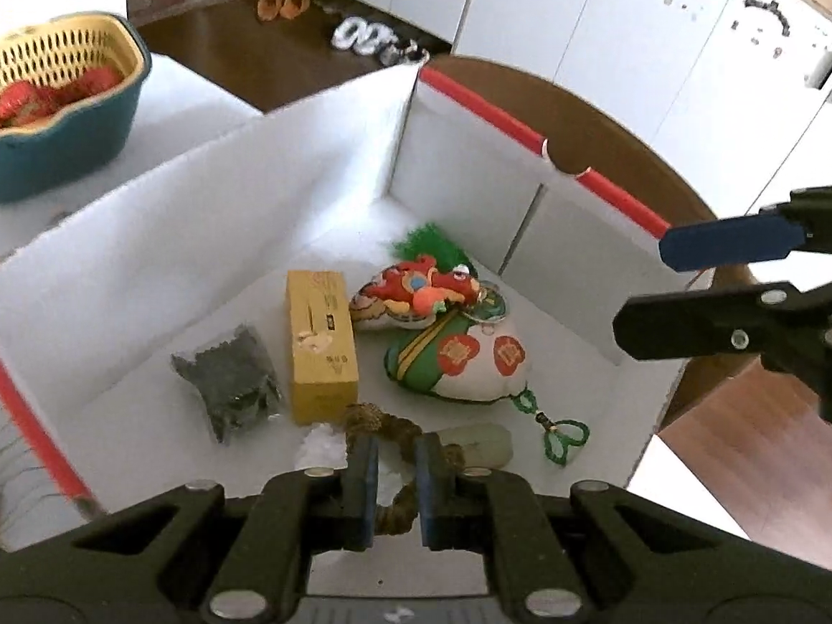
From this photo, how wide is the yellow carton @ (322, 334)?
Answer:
Approximately 3.2 centimetres.
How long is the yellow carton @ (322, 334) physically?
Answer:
My estimate is 8.1 centimetres.
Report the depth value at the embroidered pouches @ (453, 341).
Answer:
27.2 centimetres.
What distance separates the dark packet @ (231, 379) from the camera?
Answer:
That's 24.8 centimetres.
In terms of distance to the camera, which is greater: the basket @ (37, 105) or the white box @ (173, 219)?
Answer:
Probably the basket.
